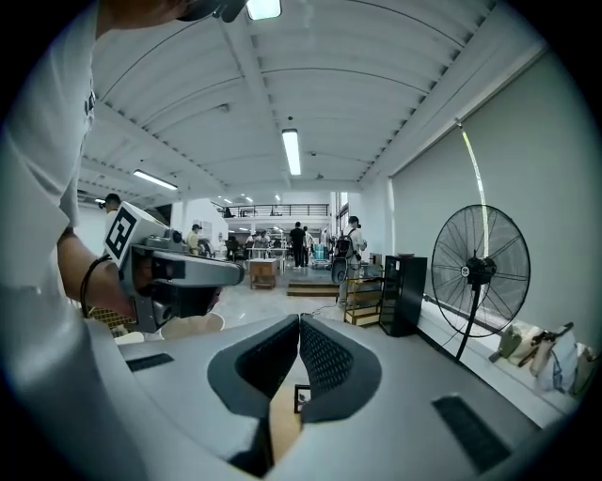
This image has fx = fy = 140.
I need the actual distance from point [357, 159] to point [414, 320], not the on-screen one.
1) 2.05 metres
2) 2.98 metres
2
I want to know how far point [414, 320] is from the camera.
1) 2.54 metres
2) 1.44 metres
2
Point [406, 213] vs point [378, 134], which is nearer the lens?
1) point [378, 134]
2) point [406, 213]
1
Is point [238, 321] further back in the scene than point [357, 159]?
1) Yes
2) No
2
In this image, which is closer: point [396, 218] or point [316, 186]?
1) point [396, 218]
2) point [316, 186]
1
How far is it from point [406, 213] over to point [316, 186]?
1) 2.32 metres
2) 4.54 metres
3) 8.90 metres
1
